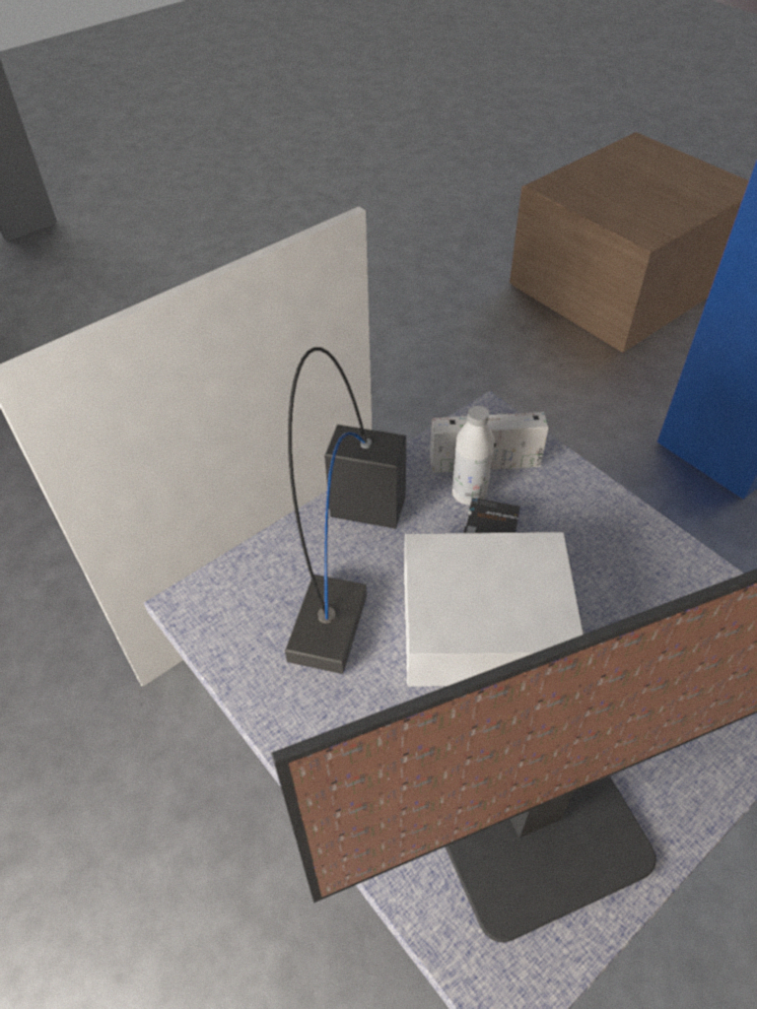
[INFO] farther item, the box @ column 484, row 601 vs the monitor @ column 525, row 762: the box
[INFO] further back: the spot at column 336, row 627 or the spot at column 72, row 563: the spot at column 72, row 563
[INFO] Distance (the bottle @ column 473, row 457, the monitor @ column 525, row 762): 56.4 centimetres
[INFO] nearer item, the spot at column 560, row 590 vs the spot at column 314, row 19: the spot at column 560, row 590
[INFO] viewer distance to the bottle @ column 473, row 457: 118.6 centimetres
[INFO] the spot at column 434, row 554 z distance from camera: 110.2 centimetres
